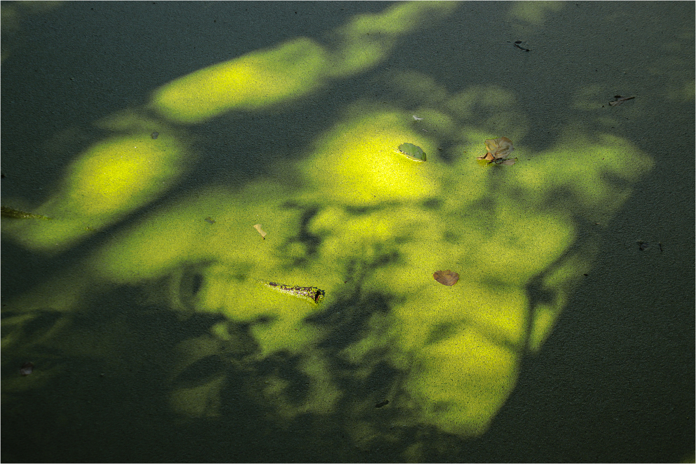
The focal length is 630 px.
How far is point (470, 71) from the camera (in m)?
1.83
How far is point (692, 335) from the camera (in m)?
1.34
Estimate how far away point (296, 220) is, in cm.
147.1
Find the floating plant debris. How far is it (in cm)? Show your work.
Pixel: (297, 291)
Edges: (259, 282), (323, 296)
Apparent size = √((323 − 259)² + (296 − 282)²) = 66 px
True size ≈ 14.0 cm
Depth = focal length × true size / apparent size = 630 × 14.0 / 66 = 133.6 cm
